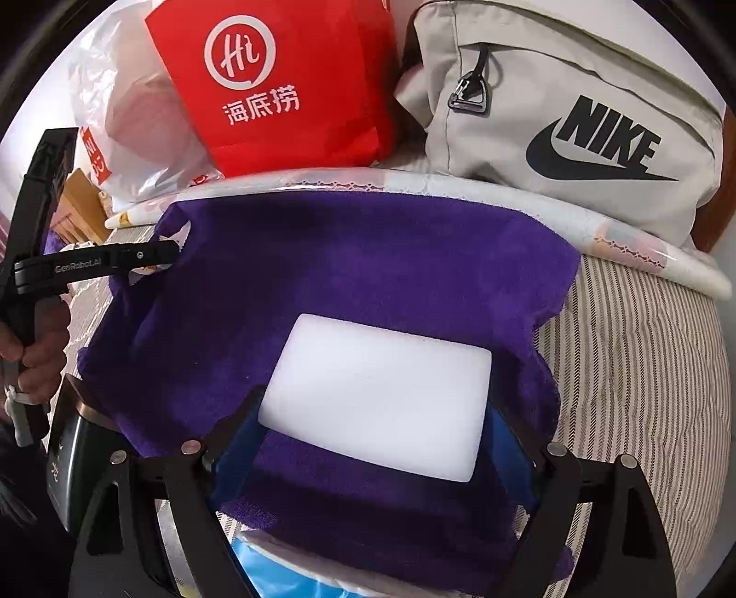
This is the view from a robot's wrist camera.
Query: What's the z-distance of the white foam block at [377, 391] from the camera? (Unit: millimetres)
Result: 98 mm.
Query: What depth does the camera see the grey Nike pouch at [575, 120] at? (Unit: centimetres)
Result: 12.6 cm.
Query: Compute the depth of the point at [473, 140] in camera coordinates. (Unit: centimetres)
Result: 17.7 cm.
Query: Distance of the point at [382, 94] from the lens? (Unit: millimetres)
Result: 201 mm.
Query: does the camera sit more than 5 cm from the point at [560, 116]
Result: Yes.
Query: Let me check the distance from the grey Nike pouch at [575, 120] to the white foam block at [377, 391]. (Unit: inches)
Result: 8.7 in.
